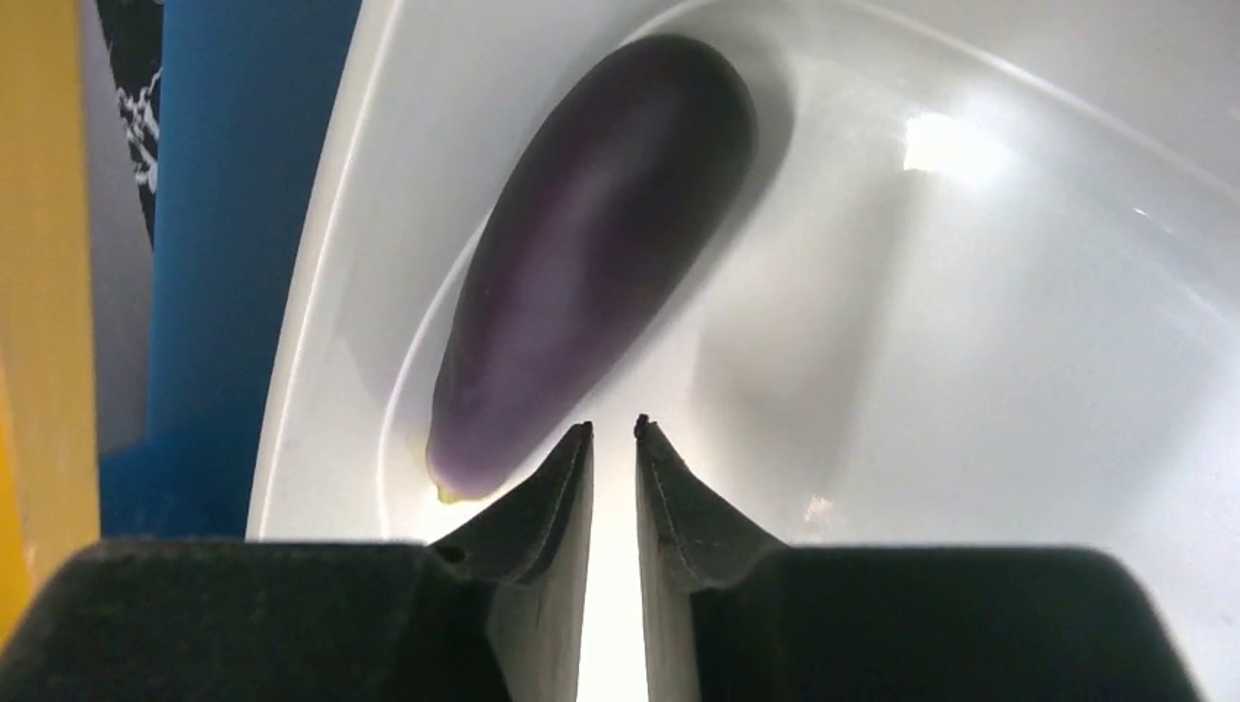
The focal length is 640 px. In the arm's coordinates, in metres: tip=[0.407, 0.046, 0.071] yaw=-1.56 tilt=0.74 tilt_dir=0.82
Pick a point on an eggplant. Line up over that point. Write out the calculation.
Eggplant: at (626, 179)
Spot straight below the gripper: (711, 364)
Error right in the image ≈ -0.005 m
Error up in the image ≈ 0.058 m
Image right, in the arm's axes = (cos(yaw), sin(yaw)) = (cos(-1.56), sin(-1.56)) = (0.011, -1.000)
Image up, in the arm's axes = (-sin(yaw), cos(yaw)) = (1.000, 0.011)
Move = error right * image right + error up * image up = -0.005 * (0.011, -1.000) + 0.058 * (1.000, 0.011) = (0.058, 0.006) m
Target = tip + move = (0.407, 0.046) + (0.058, 0.006) = (0.465, 0.052) m
Distance to move = sqrt(0.058^2 + 0.006^2) = 0.058 m
Lined up before moving (within 0.02 m)? 0.058 >= 0.02, so no
